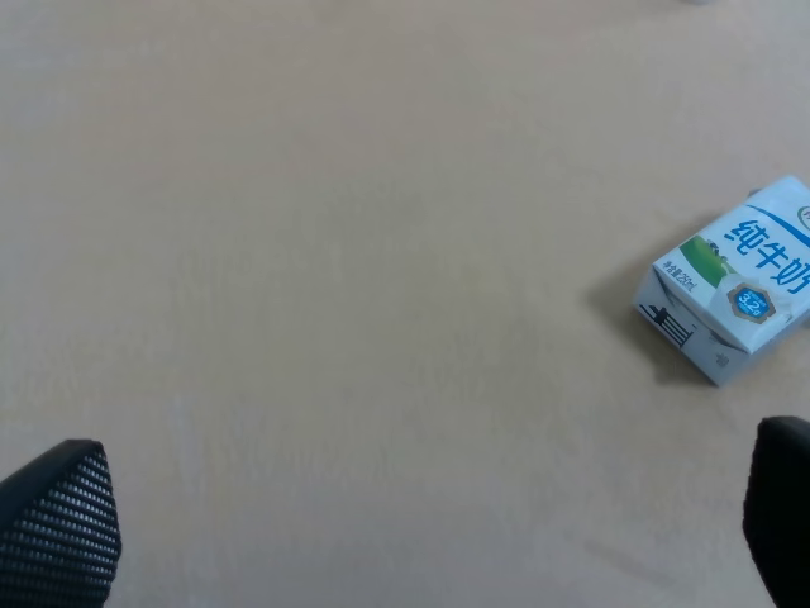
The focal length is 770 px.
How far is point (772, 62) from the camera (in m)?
0.534
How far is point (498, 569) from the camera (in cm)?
34.6
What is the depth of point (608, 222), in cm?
45.6
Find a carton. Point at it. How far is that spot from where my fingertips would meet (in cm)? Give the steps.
Where the fingertips would meet: pixel (432, 485), depth: about 12.0 cm
Carton: pixel (741, 298), depth: about 37.5 cm
Forward = object depth - fingertip depth = 37.5 - 12.0 = 25.5 cm
Right of the fingertips: about 15.6 cm
Down from the fingertips: about -3.2 cm
Straight-line distance = sqrt(forward^2 + right^2 + down^2) = sqrt(25.5^2 + 15.6^2 + (-3.2)^2) = 30.1 cm
